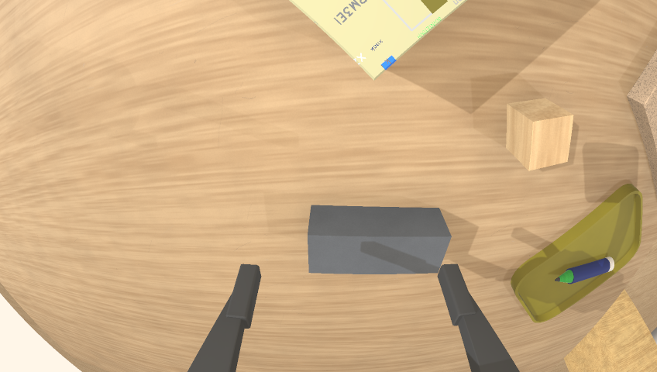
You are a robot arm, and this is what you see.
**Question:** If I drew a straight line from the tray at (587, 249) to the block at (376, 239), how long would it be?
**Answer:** 245mm.

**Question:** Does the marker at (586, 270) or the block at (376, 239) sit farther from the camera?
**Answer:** The marker.

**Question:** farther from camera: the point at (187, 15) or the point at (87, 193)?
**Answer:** The point at (87, 193).

